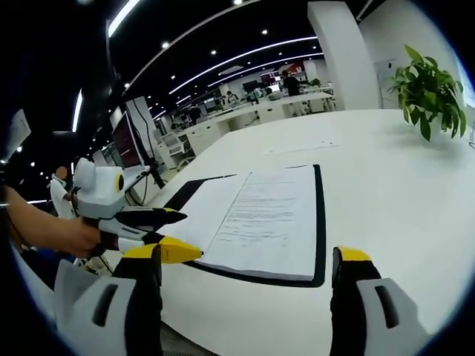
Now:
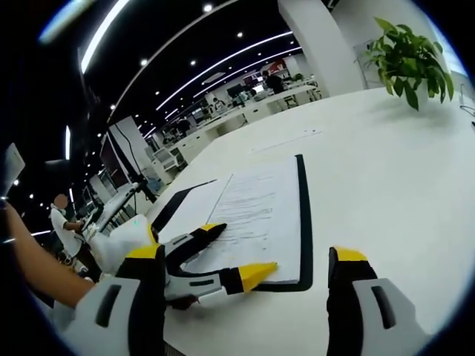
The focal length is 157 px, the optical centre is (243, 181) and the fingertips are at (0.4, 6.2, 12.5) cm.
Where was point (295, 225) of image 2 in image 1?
[312, 230]
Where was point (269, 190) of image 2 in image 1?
[288, 195]
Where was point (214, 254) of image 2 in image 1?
[235, 248]
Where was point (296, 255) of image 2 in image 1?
[312, 256]
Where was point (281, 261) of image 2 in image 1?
[299, 260]
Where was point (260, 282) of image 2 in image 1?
[277, 277]
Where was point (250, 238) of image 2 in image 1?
[271, 237]
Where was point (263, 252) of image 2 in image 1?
[283, 250]
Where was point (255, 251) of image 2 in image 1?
[275, 249]
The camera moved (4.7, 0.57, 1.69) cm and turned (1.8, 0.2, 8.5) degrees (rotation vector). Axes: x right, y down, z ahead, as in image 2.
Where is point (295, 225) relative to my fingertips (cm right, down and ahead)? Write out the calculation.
Same point in image 1: (312, 230)
Lens distortion: too large to triangulate
Depth ≈ 20.5 cm
Right of the camera ≈ 7.2 cm
Down from the camera ≈ 6.2 cm
Offset = (right, down, depth) - fingertips = (7.2, 6.2, 20.5) - (0.4, 6.2, 12.5) = (6.8, 0.0, 8.0) cm
Between the fingers? no
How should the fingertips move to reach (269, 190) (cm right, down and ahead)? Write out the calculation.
Same point in image 1: (288, 195)
Lens distortion: too large to triangulate
Depth ≈ 30.2 cm
Right of the camera = (x - centre x) * depth / focal length = (269 - 243) * 30.2 / 157 = 5.0 cm
Down from the camera = (y - centre y) * depth / focal length = (190 - 181) * 30.2 / 157 = 1.7 cm
Offset = (right, down, depth) - fingertips = (5.0, 1.7, 30.2) - (0.4, 6.2, 12.5) = (4.6, -4.5, 17.7) cm
Between the fingers? no
